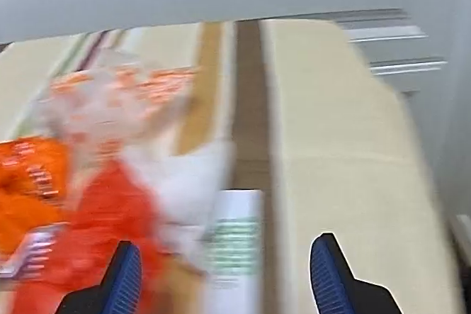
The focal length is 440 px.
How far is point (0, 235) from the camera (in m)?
0.182
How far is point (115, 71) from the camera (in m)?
0.240
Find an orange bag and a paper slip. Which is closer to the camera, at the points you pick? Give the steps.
Orange bag: pixel (20, 176), depth ≈ 20.7 cm
Paper slip: pixel (232, 288), depth ≈ 17.8 cm
Comparison: 17.8 < 20.7
Closer to the camera: paper slip
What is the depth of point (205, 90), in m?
0.318
